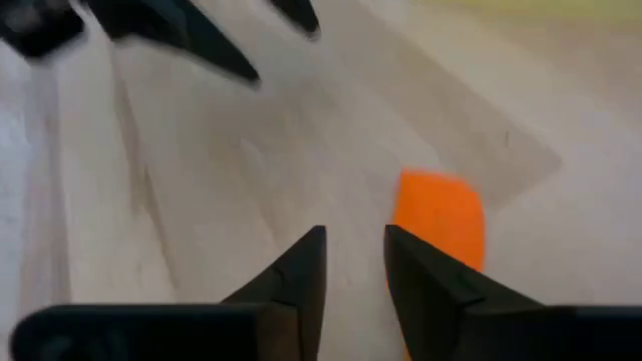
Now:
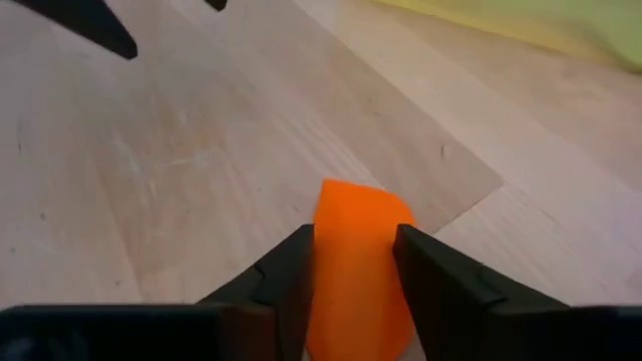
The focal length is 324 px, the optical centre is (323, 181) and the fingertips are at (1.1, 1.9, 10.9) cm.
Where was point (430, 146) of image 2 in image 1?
[496, 135]
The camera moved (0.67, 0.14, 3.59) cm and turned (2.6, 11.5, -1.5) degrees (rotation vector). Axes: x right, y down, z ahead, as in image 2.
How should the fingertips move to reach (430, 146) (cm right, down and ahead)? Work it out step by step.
Match in image 1: (496, 135)
Lens distortion: small, but the point shifts too little to triangulate reliably
Depth: about 13.3 cm
Right of the camera = (x - centre x) * depth / focal length = (430 - 323) * 13.3 / 324 = 4.4 cm
Down from the camera = (y - centre y) * depth / focal length = (146 - 181) * 13.3 / 324 = -1.4 cm
From the fingertips = (right, down, depth) - fingertips = (4.4, -1.4, 13.3) - (1.1, 1.9, 10.9) = (3.3, -3.3, 2.4) cm
Between the fingers? no
